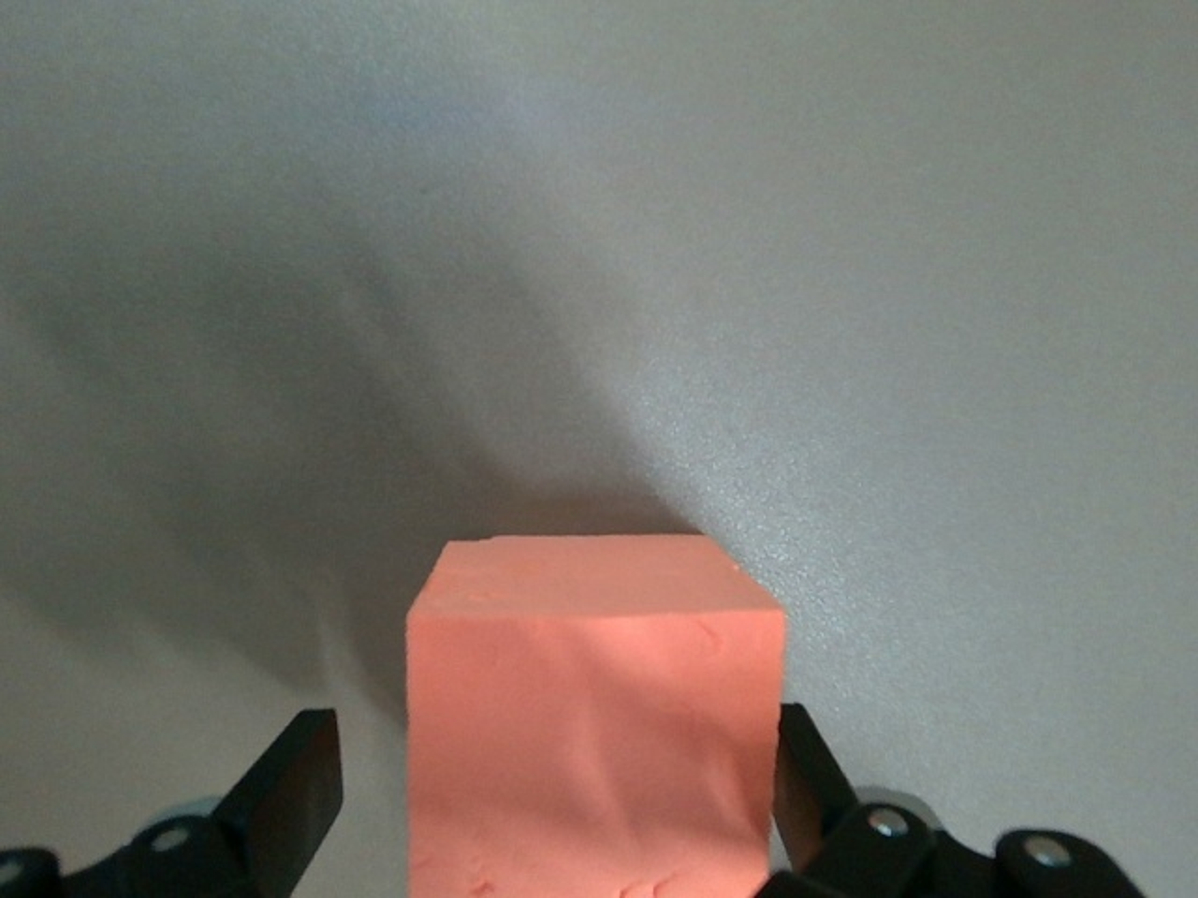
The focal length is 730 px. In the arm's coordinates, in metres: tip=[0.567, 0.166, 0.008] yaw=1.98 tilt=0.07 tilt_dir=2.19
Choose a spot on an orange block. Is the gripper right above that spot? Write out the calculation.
Orange block: at (596, 674)
Spot straight below the gripper: (555, 715)
Error right in the image ≈ 0.006 m
Error up in the image ≈ 0.030 m
Image right, in the arm's axes = (cos(yaw), sin(yaw)) = (cos(1.98), sin(1.98)) = (-0.398, 0.917)
Image up, in the arm's axes = (-sin(yaw), cos(yaw)) = (-0.917, -0.398)
Move = error right × image right + error up × image up = 0.006 × (-0.398, 0.917) + 0.030 × (-0.917, -0.398) = (-0.030, -0.006) m
Target = tip + move = (0.567, 0.166) + (-0.030, -0.006) = (0.537, 0.160) m
Length of the move = √((-0.030)² + (-0.006)²) = 0.031 m
Lined up (within 0.02 m)? 0.031 ≥ 0.02, so no
